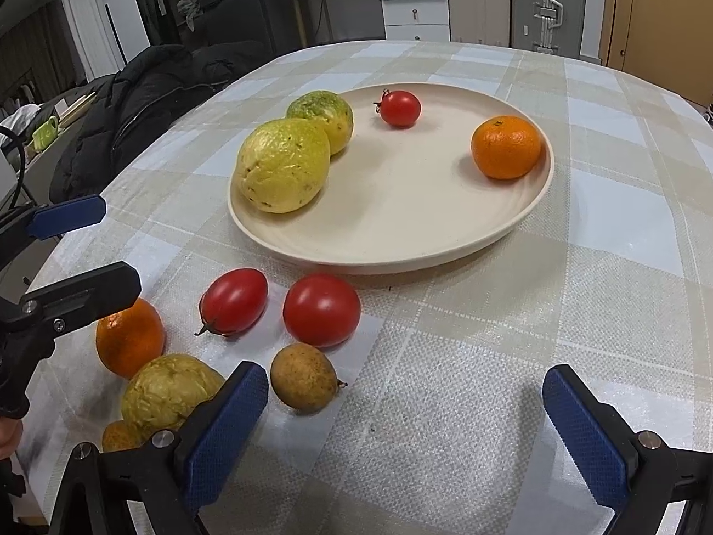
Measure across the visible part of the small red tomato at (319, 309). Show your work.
Physical span: about 3.2 cm
Endpoints: (285, 298), (358, 322)
Span in pixels = sqrt((358 - 285)^2 + (322 - 298)^2) = 77 px
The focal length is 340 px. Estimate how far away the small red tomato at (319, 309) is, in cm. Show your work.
Distance from the camera = focal length * physical span / span in pixels = 340 * 3.2 / 77 = 14.1 cm
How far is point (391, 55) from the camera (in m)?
0.424
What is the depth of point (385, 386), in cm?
13.1
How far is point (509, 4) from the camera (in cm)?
139.0
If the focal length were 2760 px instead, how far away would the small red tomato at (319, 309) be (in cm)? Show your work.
Distance from the camera = focal length * physical span / span in pixels = 2760 * 3.2 / 77 = 114.7 cm
